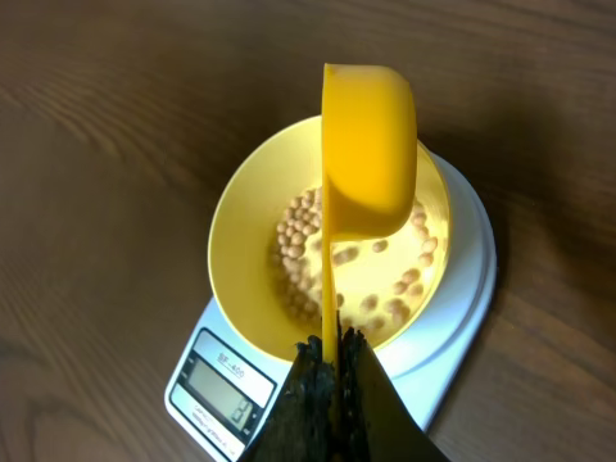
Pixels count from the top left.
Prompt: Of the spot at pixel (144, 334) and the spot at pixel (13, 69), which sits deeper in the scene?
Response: spot at pixel (13, 69)

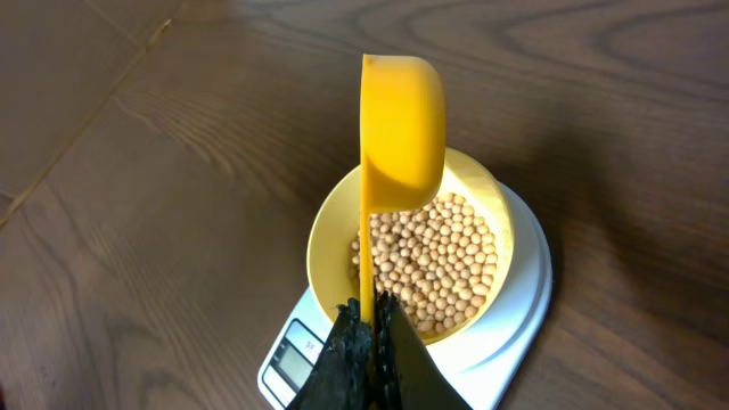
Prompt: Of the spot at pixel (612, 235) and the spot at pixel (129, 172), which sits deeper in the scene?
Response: spot at pixel (129, 172)

